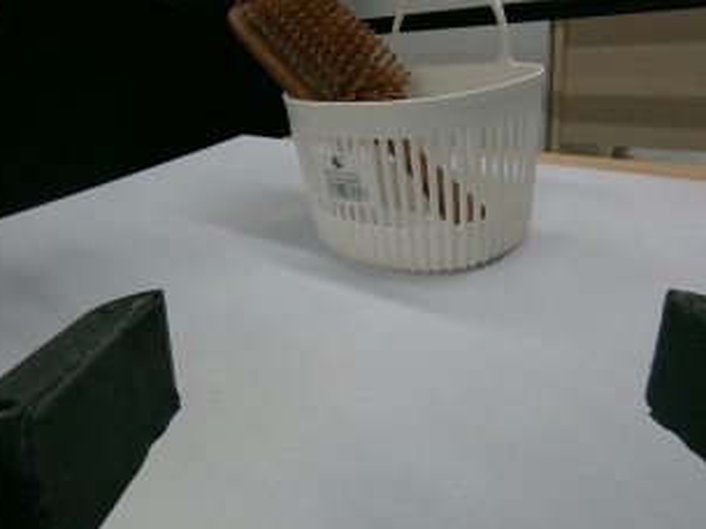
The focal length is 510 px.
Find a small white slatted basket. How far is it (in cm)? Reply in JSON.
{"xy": [430, 161], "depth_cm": 26.2}
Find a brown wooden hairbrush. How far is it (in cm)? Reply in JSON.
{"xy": [321, 45], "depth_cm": 32.2}
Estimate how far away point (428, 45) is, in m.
1.557
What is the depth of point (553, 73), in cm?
137.7
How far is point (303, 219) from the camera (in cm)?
40.1
